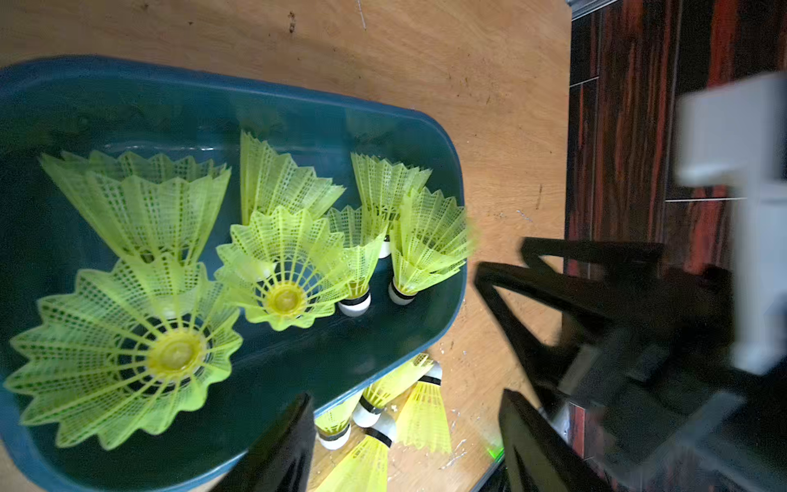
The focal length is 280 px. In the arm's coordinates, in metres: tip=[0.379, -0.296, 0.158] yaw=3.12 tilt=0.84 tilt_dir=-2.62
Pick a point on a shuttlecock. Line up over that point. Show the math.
Shuttlecock: pixel (124, 388)
Going straight down, the gripper lands at: (262, 312)
Offset right in the picture ≈ -0.070 m
Offset up in the picture ≈ -0.006 m
Picture right, in the arm's axes = (cos(yaw), sin(yaw)) = (cos(3.12), sin(3.12)) = (-1.000, 0.022)
Picture up, in the arm's axes = (-sin(yaw), cos(yaw)) = (-0.022, -1.000)
Move = offset right × picture right + offset up × picture up = -0.070 × (-1.000, 0.022) + (-0.006) × (-0.022, -1.000) = (0.070, 0.004) m
New position = tip + move = (0.379, -0.296) + (0.070, 0.004) = (0.449, -0.292) m
Length of the move = √(0.070² + 0.004²) = 0.070 m
Already lined up (within 0.02 m)? 0.070 ≥ 0.02, so no
